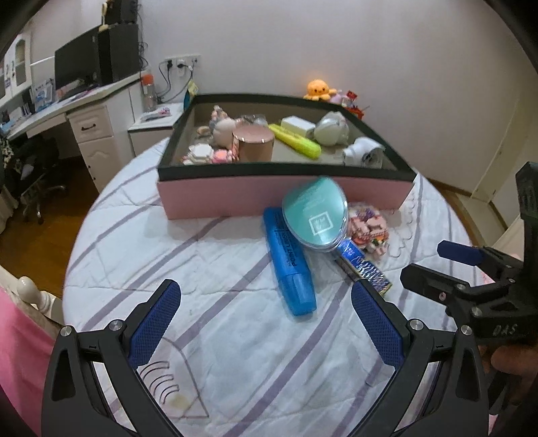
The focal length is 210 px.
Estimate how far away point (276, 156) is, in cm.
27.3
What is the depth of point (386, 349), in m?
0.062
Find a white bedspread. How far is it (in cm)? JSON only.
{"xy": [215, 336], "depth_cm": 12.2}
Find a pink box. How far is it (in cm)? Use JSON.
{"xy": [269, 196], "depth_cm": 18.9}
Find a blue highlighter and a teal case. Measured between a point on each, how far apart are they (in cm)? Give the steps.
Blue highlighter: pixel (291, 265), depth ~ 15.5 cm
Teal case: pixel (316, 215), depth ~ 15.6 cm
Offset in the image plane ~ 4.3 cm
Depth offset = 15.6 - 15.5 = 0.1 cm
Distance = sqrt(offset in the image plane**2 + depth offset**2) = sqrt(4.3**2 + 0.1**2) = 4.3 cm
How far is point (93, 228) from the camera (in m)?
0.163
